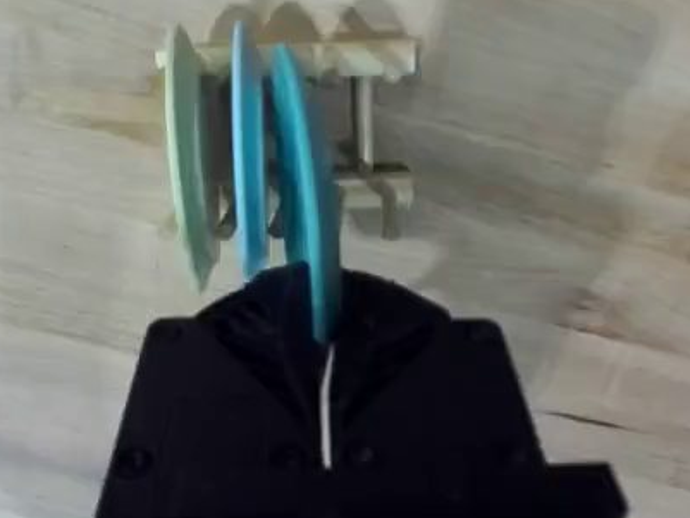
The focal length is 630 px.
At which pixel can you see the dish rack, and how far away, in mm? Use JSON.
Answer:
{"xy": [374, 183], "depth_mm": 324}

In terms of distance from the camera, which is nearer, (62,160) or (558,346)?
(62,160)

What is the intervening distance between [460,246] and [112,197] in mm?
197

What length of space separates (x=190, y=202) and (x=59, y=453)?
0.284 metres

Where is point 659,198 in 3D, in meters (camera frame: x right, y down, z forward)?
(0.166, -0.032, 0.338)

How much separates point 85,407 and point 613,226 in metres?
0.340

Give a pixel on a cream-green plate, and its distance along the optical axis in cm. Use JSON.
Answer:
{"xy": [184, 155], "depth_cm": 22.0}

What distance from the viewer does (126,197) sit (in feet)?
1.140

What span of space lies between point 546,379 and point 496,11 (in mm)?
215

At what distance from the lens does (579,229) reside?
347 mm

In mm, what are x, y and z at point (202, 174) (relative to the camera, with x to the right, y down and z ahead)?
(-54, -32, 233)

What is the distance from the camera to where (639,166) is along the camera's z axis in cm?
33.2

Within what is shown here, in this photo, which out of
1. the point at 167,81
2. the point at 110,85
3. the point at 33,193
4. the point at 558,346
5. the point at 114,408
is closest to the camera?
the point at 167,81

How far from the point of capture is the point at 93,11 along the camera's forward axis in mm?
307

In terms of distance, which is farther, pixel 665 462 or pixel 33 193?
pixel 665 462

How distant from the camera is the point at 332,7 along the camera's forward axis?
0.996ft

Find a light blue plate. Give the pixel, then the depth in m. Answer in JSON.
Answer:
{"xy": [248, 143], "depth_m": 0.222}

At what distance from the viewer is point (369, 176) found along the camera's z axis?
0.326 m

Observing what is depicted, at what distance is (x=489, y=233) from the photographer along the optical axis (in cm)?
35.0

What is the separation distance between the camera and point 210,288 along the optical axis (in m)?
0.369
